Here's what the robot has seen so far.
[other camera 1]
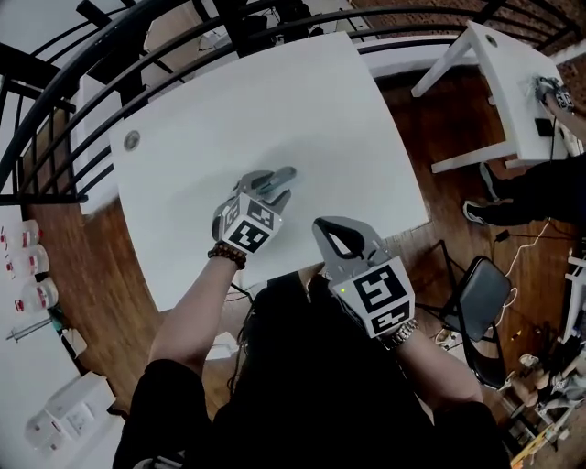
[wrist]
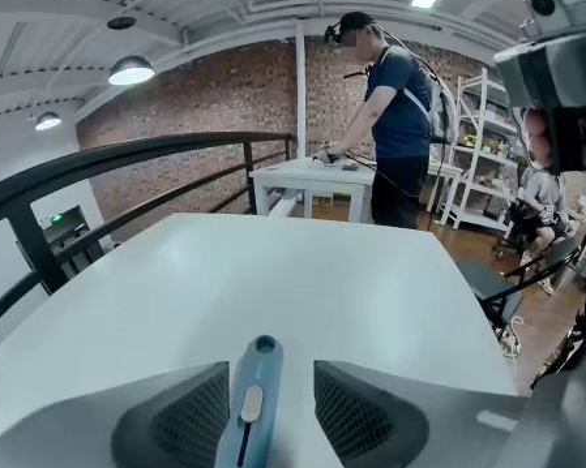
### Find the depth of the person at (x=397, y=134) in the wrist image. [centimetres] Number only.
91.0

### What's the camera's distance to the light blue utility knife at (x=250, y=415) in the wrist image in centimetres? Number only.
7.9

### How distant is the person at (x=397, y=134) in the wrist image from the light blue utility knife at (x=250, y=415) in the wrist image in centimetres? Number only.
115.7

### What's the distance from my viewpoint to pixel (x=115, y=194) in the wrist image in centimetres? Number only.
409.7

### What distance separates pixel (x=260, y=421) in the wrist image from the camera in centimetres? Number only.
7.9

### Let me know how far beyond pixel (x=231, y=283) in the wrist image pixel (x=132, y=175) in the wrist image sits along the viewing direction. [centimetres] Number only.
350.2

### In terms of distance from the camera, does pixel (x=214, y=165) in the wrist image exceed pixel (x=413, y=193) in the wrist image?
Yep.

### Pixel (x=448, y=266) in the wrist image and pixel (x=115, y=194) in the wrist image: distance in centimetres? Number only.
629.6

